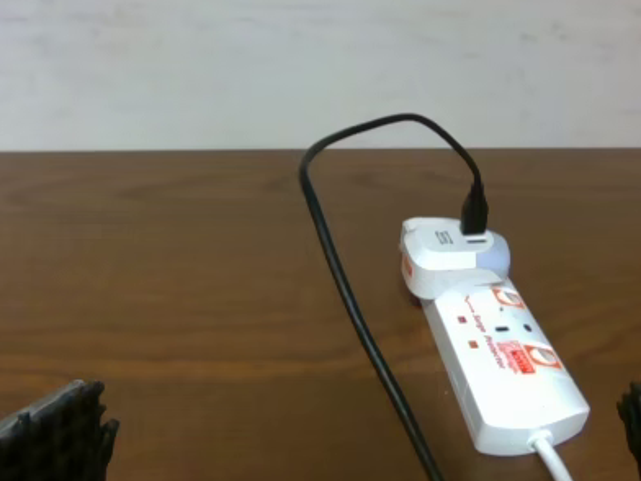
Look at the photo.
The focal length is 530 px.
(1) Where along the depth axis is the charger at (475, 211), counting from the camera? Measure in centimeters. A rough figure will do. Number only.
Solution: 35
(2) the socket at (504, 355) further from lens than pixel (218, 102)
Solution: No.
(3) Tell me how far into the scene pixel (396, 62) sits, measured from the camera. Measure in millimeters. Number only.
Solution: 573
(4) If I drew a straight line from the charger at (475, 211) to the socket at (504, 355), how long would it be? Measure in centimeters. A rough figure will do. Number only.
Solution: 10
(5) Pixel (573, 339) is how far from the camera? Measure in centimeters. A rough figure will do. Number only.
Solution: 35
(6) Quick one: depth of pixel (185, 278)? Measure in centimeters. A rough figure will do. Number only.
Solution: 41
